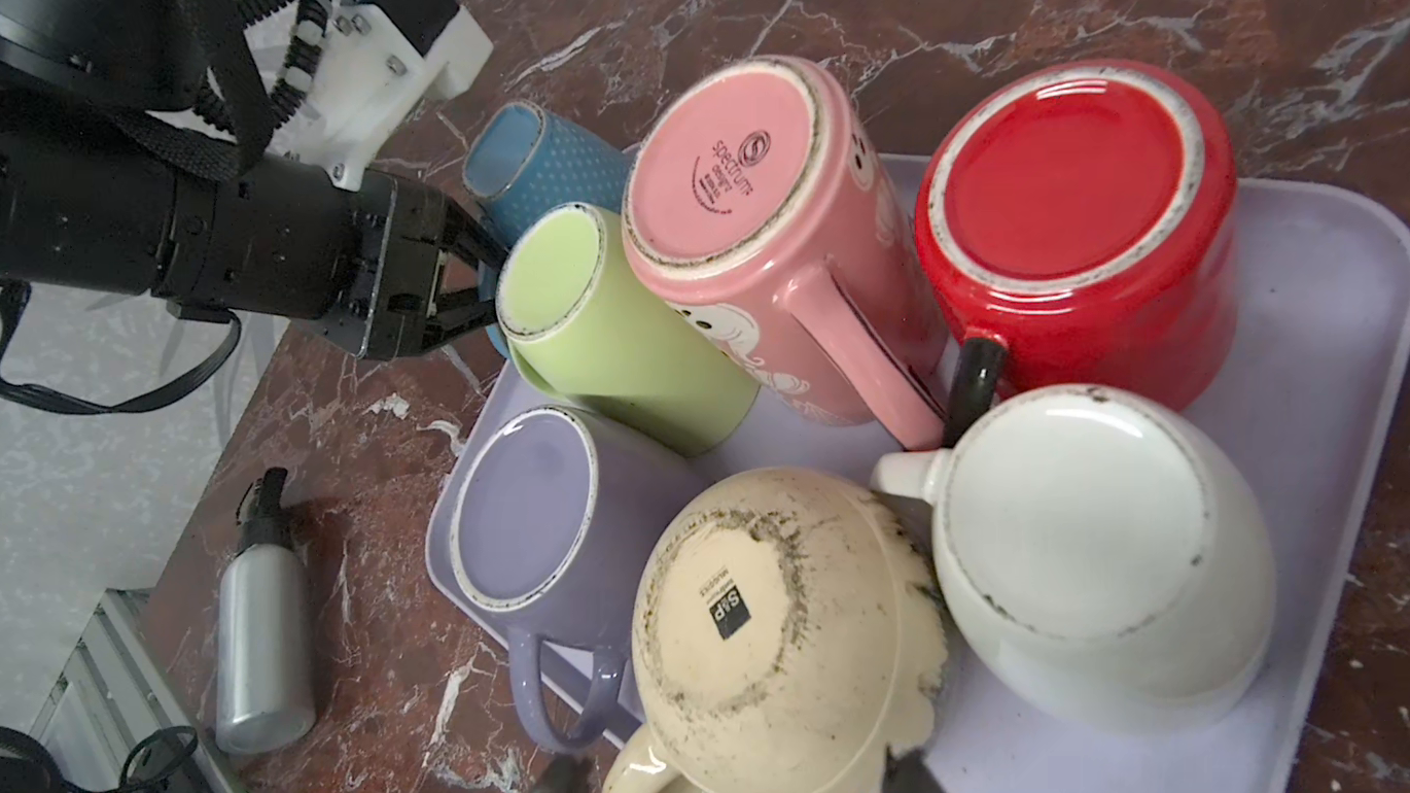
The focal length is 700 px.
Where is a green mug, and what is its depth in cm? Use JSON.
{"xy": [619, 324], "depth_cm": 26.3}
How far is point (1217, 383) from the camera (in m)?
0.231
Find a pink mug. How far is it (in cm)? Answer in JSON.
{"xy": [758, 227], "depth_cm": 20.6}
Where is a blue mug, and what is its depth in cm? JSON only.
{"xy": [538, 180], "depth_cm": 30.6}
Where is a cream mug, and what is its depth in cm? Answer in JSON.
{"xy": [780, 644], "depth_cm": 18.3}
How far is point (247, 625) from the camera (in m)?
0.415
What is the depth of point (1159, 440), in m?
0.142
